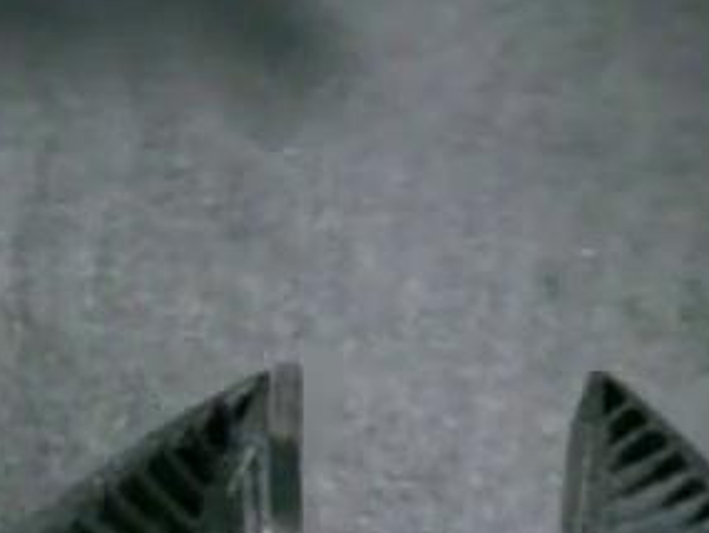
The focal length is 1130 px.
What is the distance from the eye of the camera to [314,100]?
0.166 metres

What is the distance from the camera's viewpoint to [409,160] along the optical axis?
16.9 centimetres

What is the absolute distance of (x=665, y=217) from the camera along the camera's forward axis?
0.171 m

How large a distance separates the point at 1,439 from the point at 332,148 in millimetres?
73

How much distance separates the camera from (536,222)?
17.2cm

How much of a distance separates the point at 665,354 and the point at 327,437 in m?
0.056

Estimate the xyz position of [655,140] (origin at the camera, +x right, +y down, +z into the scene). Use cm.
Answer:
(4.5, -1.9, 16.7)

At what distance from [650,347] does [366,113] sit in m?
0.058

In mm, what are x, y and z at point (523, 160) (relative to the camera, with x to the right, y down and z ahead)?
(25, -16, 169)

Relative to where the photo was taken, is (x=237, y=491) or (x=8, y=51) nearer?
(x=237, y=491)

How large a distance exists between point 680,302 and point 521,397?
29 mm

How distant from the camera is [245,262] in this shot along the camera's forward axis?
0.175 meters

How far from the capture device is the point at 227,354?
18.0 centimetres

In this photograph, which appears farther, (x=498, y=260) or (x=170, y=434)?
(x=498, y=260)

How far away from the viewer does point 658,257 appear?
0.568 ft

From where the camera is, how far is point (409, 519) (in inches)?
7.44

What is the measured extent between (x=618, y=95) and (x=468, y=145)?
0.023 metres

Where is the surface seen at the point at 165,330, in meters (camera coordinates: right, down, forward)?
(-0.030, 0.010, 0.178)

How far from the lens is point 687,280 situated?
0.572 feet

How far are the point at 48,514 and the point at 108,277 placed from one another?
0.077m

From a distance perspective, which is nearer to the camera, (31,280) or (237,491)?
(237,491)
